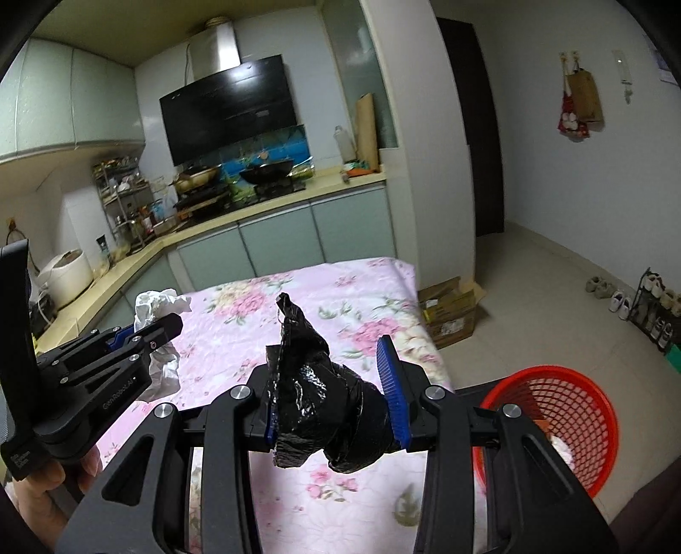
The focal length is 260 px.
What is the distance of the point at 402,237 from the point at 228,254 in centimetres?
86.3

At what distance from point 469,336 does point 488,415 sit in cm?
128.2

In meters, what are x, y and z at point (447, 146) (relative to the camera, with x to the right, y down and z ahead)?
(0.447, -0.548, 0.911)

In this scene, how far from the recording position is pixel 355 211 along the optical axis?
125.2 cm

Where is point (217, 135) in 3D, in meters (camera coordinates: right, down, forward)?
(-0.751, -0.893, 1.321)

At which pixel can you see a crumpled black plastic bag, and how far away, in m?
[323,409], 0.074 m

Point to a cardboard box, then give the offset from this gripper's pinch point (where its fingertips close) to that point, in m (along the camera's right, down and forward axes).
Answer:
(450, 307), offset (0.495, 0.085, 0.948)

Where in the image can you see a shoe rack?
[651, 307]

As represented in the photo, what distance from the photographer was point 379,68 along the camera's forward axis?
78.2cm

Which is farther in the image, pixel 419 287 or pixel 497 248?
pixel 497 248

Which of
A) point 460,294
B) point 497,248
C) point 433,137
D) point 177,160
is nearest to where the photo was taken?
point 433,137

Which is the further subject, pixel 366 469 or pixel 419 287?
pixel 419 287

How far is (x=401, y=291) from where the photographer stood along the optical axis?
0.470 meters

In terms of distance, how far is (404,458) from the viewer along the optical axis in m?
0.205

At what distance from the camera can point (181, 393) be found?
338 millimetres

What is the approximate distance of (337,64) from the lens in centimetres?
130.0

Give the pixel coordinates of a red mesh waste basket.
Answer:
(566, 409)

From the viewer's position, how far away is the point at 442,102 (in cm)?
82.4

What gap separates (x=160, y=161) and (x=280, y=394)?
196.2 centimetres

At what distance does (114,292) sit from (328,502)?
3.193ft

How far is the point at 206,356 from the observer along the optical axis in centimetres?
41.2
